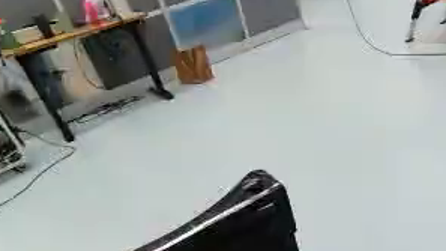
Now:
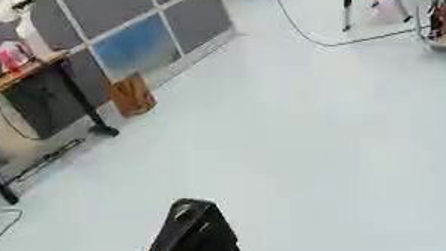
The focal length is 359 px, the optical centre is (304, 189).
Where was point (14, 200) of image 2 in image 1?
[70, 138]
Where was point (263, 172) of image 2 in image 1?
[293, 159]
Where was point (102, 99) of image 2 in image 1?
[166, 64]
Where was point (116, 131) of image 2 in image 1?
[171, 96]
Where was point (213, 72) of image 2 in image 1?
[272, 59]
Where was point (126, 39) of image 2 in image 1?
[199, 13]
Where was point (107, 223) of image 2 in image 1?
[144, 175]
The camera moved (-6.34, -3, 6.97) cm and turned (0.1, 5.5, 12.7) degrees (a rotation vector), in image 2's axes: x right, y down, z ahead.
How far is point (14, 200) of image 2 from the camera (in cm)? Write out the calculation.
In image 1: (70, 138)
Lens distortion: small
With the camera's turn undone = (70, 138) rotated by (-0.1, -5.5, -12.7) degrees = (12, 195)
Shift in y = 195 - 200 = -5 px, too small to triangulate
Depth by eye ≈ 268.7 cm
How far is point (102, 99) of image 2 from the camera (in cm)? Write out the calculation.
In image 1: (166, 64)
Lens distortion: small
With the camera's turn undone = (166, 64) rotated by (-0.1, -5.5, -12.7) degrees = (99, 98)
Shift in x = 99 - 102 = -3 px, too small to triangulate
Depth by eye ≈ 346.1 cm
